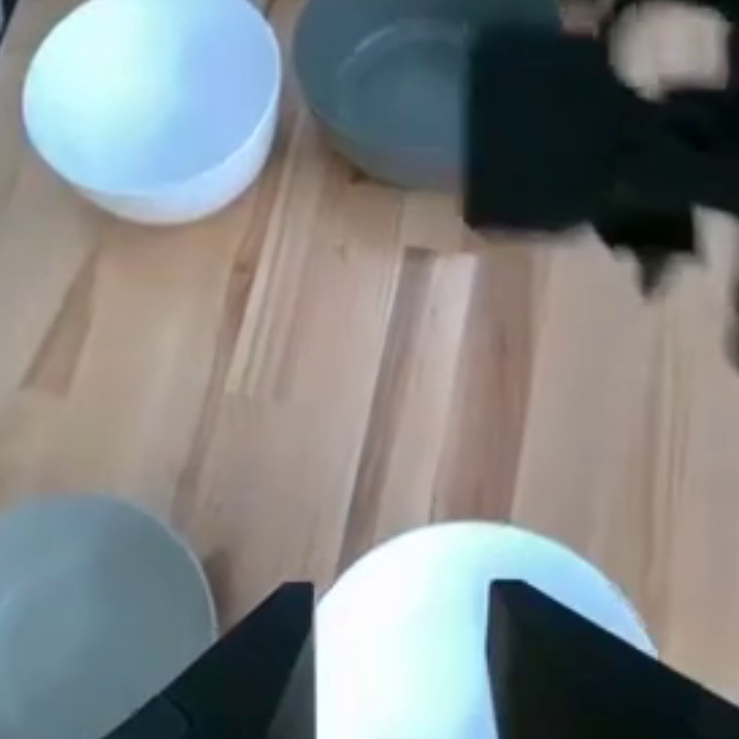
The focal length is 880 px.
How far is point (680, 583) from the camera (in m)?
0.456
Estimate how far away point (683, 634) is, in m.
0.448
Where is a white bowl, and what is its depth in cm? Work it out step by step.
Position in the image: (152, 87)
Opposite edges: (23, 101), (277, 101)
Apparent size = 277 − 23 = 254 px
Actual size ≈ 15.3 cm
Depth = focal length × actual size ÷ apparent size = 880 × 15.3 ÷ 254 = 53.0 cm
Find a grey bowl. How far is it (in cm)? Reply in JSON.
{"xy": [380, 33], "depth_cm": 56.0}
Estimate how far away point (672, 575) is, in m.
0.458
